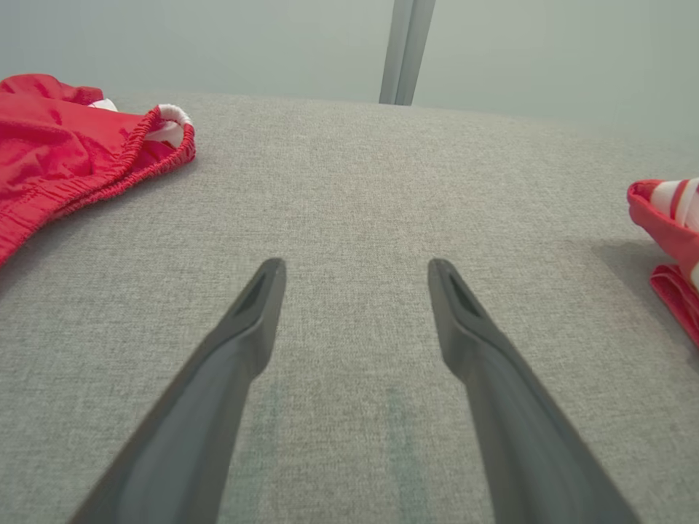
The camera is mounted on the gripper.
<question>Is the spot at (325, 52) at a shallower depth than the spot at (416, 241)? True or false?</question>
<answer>false</answer>
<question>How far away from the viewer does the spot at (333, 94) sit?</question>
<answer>about 651 mm</answer>
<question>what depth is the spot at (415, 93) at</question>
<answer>about 685 mm</answer>
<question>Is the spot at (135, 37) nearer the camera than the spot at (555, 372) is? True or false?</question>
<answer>false</answer>
